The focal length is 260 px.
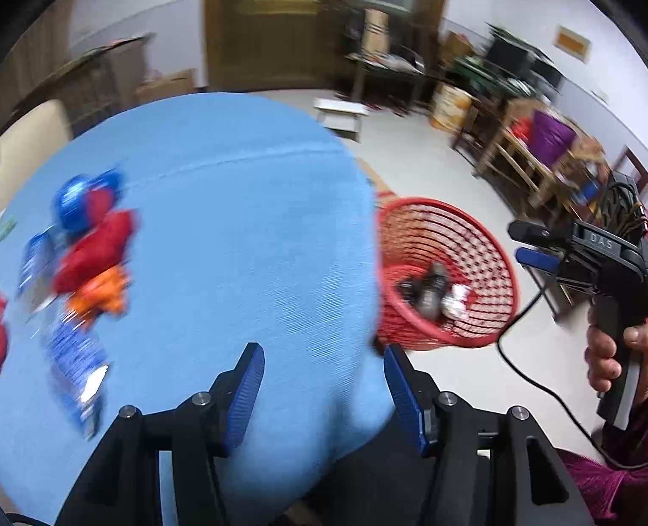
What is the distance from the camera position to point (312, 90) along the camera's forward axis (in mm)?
2145

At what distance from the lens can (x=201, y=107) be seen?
42.4 centimetres

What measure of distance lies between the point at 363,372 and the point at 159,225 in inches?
9.57

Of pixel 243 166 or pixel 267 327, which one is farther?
pixel 243 166

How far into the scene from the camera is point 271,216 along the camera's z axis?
0.250 metres

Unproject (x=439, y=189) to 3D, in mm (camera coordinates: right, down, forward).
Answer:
(655, -429, 1352)

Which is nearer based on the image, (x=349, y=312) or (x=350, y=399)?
(x=350, y=399)

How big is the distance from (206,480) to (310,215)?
9.41 inches

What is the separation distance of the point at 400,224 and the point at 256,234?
0.233 m

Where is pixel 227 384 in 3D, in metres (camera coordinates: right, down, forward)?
(-0.033, 0.041, 0.078)

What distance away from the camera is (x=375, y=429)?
6.70 inches

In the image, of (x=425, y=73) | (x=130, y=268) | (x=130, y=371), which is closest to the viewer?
(x=130, y=371)

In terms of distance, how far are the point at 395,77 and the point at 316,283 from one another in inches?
81.72

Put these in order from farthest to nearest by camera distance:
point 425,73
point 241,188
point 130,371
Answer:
point 425,73 > point 241,188 > point 130,371

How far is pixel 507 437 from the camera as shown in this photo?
0.160 ft

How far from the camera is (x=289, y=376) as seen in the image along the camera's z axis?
6.57 inches

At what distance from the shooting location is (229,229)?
236 mm

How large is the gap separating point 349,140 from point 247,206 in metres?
1.494

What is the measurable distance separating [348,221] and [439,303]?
0.219 m

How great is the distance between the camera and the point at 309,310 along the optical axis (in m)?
0.198

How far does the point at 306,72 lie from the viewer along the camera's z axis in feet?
6.672

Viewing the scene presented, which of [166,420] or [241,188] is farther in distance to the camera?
[241,188]

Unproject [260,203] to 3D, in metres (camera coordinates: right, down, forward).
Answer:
(-0.065, -0.062, 0.259)
